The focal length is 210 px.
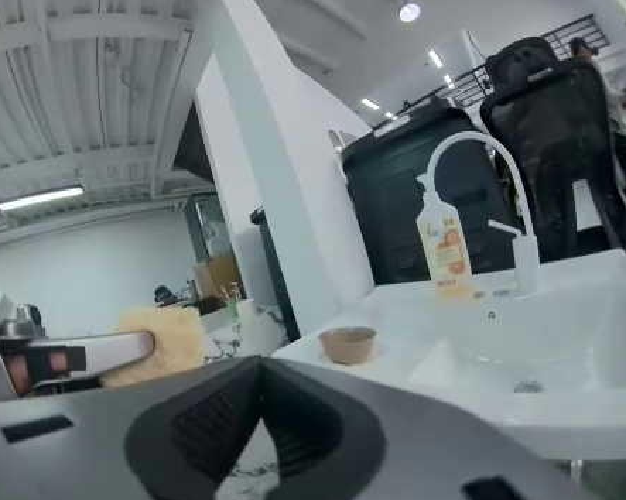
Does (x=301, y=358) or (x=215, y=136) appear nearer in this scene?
(x=301, y=358)

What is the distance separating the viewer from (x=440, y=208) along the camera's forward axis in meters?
0.469

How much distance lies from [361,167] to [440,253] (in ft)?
1.592

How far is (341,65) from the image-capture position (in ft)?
13.683

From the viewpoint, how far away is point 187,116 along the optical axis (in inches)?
67.31

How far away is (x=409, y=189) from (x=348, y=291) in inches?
16.32

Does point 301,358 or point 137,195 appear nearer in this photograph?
point 301,358

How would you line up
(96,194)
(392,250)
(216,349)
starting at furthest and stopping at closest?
(96,194), (392,250), (216,349)

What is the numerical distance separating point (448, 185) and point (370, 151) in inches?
11.67

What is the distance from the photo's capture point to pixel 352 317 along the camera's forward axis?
57.2 cm

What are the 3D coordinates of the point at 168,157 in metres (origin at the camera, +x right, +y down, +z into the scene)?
(-1.803, -1.231, 2.225)

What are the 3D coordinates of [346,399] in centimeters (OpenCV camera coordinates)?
(1.4, 5.3, 6.8)

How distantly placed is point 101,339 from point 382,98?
23.349 feet

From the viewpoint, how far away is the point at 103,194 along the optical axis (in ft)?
7.880

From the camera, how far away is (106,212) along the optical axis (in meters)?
2.523

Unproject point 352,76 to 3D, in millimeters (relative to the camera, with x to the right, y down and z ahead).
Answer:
(1137, -4207, 4510)

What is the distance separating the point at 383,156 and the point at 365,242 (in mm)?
337

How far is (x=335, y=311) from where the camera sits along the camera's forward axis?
0.644 metres

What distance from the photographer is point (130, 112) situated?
1.465 metres

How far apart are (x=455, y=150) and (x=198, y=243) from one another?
2508mm

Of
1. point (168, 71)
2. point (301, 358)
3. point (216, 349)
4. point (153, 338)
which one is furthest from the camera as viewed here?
point (168, 71)

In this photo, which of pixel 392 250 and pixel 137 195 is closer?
pixel 392 250

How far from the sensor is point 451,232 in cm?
46.1
